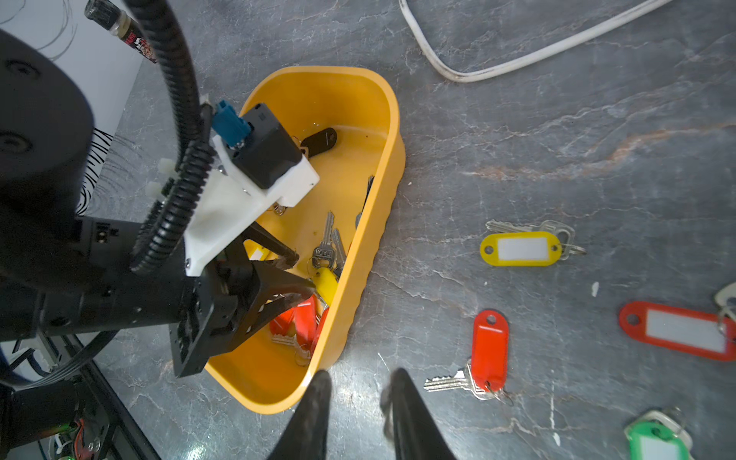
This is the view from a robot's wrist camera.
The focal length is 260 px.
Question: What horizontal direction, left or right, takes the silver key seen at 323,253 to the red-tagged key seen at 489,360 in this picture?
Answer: Right.

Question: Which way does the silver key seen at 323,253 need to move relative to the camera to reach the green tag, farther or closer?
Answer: Closer.

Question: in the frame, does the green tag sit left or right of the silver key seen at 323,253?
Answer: Right.

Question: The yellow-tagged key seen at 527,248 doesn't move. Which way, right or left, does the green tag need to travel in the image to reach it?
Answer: Left.

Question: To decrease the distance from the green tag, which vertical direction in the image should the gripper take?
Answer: Down.

